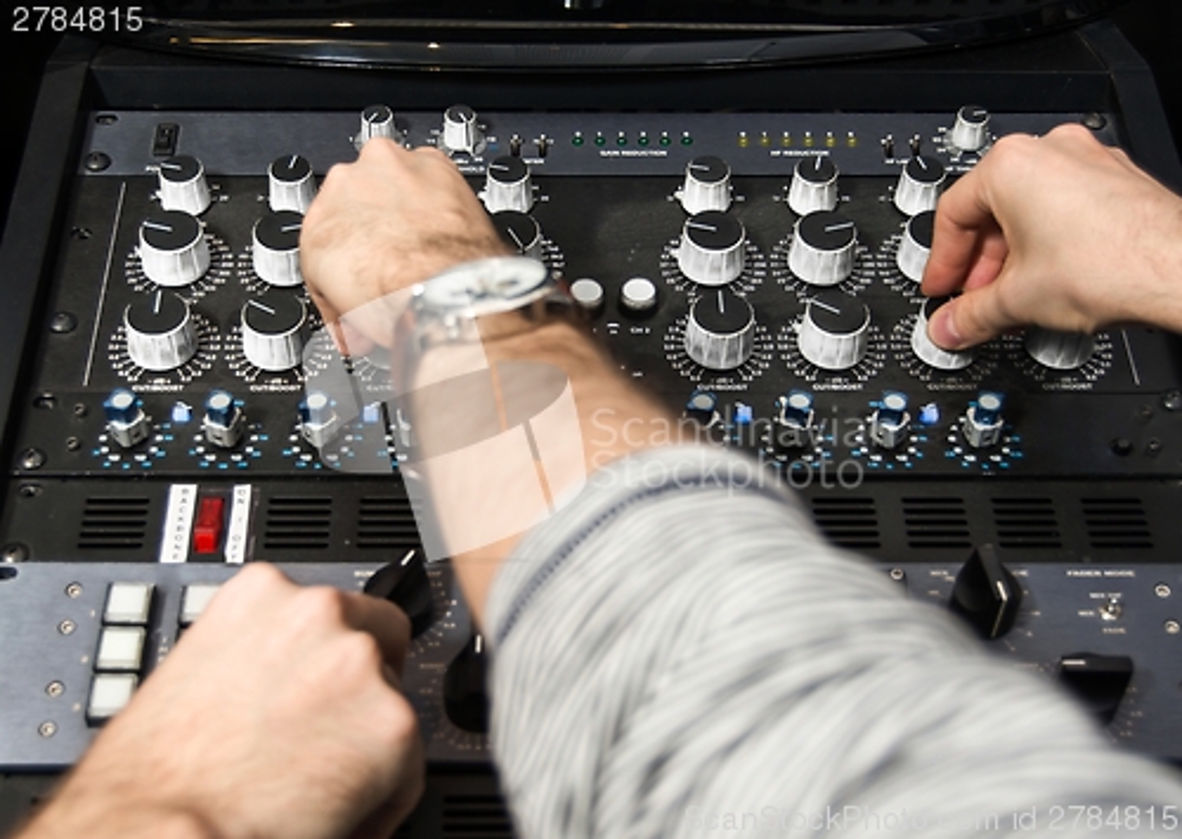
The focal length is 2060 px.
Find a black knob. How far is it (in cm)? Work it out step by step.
Location: (469, 688)
Edge pixels: (469, 729), (473, 636)
Span in the image = √((473 - 469)² + (729 - 636)²) = 93 px
True span ≈ 3.4 cm
Depth = focal length · true span / span in the image = 2060 · 3.4 / 93 = 75.3 cm
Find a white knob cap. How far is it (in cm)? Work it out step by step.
Location: (719, 329)
Edge pixels: (717, 369), (722, 289)
Span in the image = √((722 - 717)² + (369 - 289)²) = 80 px
True span ≈ 3.3 cm
Depth = focal length · true span / span in the image = 2060 · 3.3 / 80 = 85.0 cm
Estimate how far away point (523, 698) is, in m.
0.63
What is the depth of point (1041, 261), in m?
0.83
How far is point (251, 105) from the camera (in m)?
0.96
